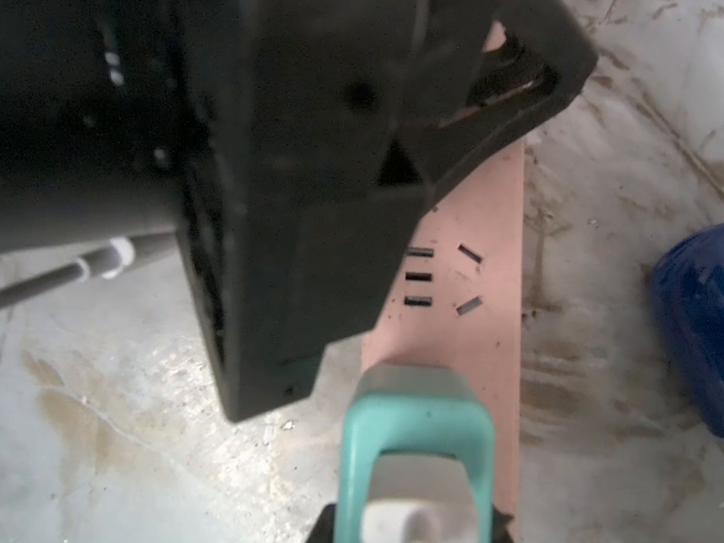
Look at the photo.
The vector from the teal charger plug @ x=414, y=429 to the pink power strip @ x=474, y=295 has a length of 50 mm.
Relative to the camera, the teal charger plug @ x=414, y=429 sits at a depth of 73 mm.
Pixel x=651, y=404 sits 142 mm from the camera.
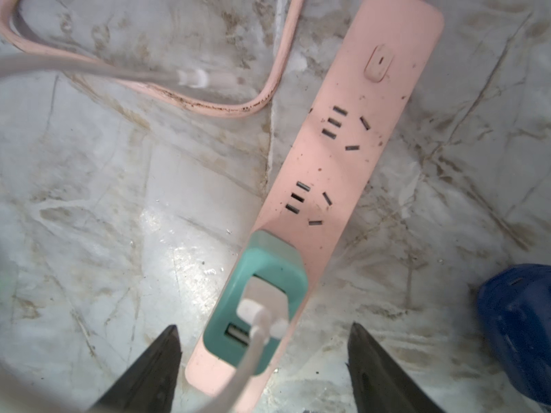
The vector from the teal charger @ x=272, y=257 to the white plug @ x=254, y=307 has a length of 19 mm.
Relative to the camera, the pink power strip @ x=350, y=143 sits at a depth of 124 mm.
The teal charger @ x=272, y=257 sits 88 mm from the camera.
